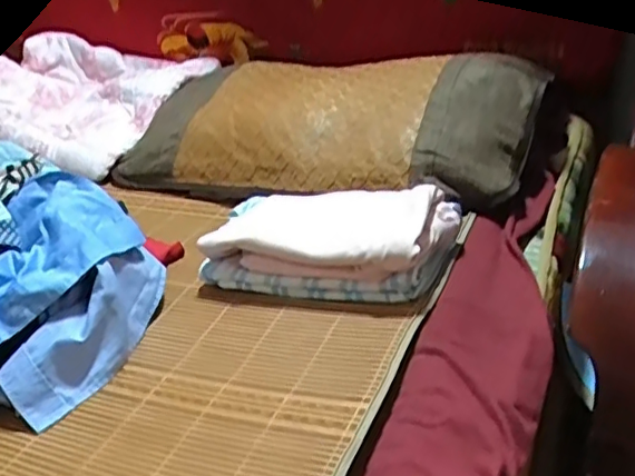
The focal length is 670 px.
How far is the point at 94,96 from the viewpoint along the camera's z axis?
4.201 ft

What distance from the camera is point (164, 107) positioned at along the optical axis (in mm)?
1160

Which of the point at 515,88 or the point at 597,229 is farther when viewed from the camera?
the point at 515,88

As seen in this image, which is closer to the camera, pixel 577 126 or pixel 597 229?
pixel 597 229

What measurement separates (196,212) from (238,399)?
421mm

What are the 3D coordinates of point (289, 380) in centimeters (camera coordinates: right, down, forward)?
(-2.6, 13.2, 61.4)

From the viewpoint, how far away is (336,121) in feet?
3.118

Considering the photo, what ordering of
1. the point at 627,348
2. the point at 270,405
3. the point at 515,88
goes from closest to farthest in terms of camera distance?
the point at 627,348
the point at 270,405
the point at 515,88

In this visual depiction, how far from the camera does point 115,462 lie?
1.844 feet

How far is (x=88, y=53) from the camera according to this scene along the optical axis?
4.506 ft

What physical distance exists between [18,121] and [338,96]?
23.81 inches

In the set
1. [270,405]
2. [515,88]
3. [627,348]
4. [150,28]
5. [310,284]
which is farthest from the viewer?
[150,28]

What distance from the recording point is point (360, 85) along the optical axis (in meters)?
1.030

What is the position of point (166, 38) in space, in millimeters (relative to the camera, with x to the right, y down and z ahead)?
(-300, -398, 1328)

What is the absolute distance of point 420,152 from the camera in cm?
86.1

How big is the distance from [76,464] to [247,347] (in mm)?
191

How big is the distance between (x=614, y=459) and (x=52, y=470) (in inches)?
18.80

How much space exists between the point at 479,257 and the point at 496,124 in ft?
0.712

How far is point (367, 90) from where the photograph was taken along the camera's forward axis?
1005 millimetres

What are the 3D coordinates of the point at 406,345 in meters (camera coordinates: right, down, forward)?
(0.083, 0.101, 0.626)

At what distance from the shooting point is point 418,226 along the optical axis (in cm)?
68.1

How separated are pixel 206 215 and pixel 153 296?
22.1 centimetres

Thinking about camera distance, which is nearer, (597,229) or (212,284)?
(597,229)
